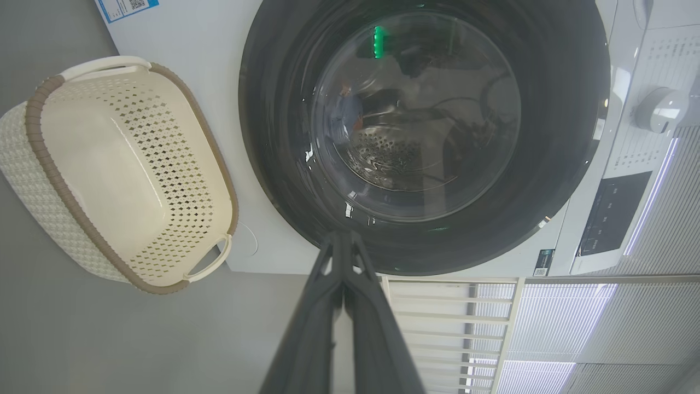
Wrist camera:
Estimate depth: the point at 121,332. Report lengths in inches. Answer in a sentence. From where the picture was taken, the point at 121,332 is about 15.5 in away.
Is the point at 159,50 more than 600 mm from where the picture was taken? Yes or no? No
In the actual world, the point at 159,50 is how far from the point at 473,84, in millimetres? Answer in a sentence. Measured in 3D, the distance from the point at 159,50 to the point at 473,84 is 450 mm.
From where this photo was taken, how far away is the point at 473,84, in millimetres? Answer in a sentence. The camera sees the point at 473,84 at a depth of 337 mm.
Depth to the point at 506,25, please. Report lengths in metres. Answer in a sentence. The point at 506,25 has a depth from the camera of 0.293 m.
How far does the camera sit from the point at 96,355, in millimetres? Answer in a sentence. From where the picture was taken, the point at 96,355 is about 355 mm away.
